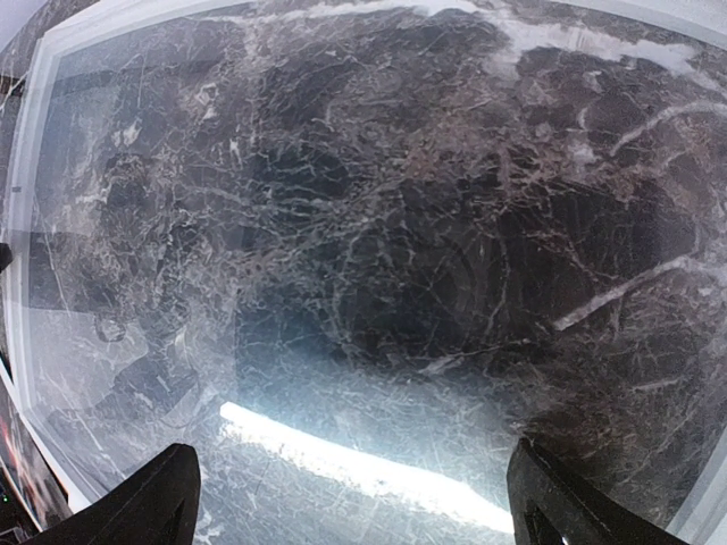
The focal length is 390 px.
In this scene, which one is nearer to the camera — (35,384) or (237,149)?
(237,149)

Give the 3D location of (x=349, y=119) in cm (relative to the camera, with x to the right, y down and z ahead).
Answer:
(-0.1, -4.6, 11.2)

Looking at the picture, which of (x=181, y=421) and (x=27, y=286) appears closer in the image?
(x=181, y=421)

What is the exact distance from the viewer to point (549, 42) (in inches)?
3.34

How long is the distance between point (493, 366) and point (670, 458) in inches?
2.49

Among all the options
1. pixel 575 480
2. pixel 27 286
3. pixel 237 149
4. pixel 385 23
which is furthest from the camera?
pixel 27 286

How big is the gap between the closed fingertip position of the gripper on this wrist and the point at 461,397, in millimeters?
36

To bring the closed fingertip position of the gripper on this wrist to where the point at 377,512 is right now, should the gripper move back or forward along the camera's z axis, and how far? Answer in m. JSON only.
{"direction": "forward", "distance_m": 0.023}

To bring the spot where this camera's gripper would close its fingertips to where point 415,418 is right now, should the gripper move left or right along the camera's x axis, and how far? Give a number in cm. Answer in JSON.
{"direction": "right", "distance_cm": 1.8}

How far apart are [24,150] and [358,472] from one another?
30.7 cm

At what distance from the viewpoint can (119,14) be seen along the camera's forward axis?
0.16m

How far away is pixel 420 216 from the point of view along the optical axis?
105 millimetres

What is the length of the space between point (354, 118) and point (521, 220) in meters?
0.06

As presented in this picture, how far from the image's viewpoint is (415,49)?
0.10m

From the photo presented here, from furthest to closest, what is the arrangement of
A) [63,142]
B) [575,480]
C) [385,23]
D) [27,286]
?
[27,286] → [63,142] → [385,23] → [575,480]

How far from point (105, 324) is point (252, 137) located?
133 millimetres

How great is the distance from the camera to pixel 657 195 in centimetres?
7.7

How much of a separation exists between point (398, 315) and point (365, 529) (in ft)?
0.27

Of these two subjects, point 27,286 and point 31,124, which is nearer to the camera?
point 31,124

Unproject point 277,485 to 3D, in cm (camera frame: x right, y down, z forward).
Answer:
(-2.9, 8.3, 13.5)

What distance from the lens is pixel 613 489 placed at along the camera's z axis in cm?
8.4

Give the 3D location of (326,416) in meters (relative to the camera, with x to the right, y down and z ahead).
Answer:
(-0.009, 0.047, 0.122)

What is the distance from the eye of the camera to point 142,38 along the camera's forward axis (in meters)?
0.16

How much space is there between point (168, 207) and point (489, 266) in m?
0.13

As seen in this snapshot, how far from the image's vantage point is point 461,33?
95 mm

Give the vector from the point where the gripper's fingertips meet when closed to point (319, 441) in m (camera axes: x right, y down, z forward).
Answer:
(-0.012, 0.005, 0.031)

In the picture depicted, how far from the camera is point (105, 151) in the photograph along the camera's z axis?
17.1 centimetres
